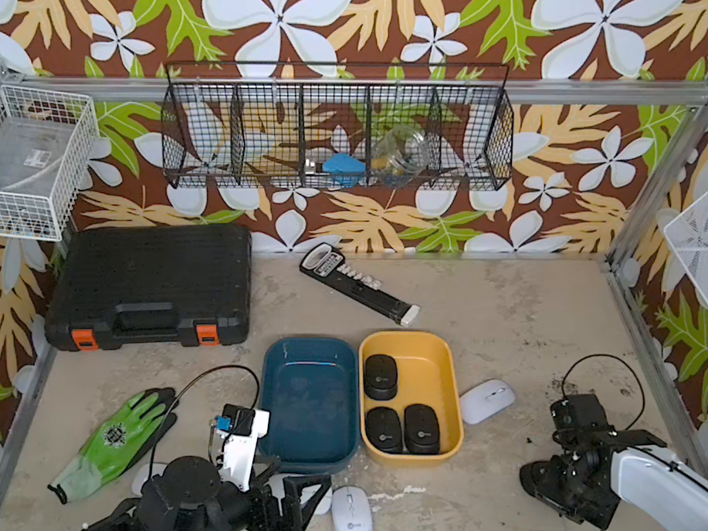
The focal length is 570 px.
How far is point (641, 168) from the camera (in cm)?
109.1
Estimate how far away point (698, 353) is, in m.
1.012
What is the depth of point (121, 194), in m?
1.130
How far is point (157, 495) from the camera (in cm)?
52.5
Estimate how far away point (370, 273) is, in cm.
118.4
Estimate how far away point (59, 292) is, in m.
1.080
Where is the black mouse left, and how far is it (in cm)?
(381, 370), 102.2 cm
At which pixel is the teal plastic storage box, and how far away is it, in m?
(310, 381), 1.035 m
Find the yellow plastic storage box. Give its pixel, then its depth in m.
(410, 410), 0.974 m
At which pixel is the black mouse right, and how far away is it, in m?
(420, 426), 0.949 m
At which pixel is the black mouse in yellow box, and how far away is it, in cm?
(384, 431), 93.7 cm
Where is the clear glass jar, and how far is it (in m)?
(398, 150), 1.008 m
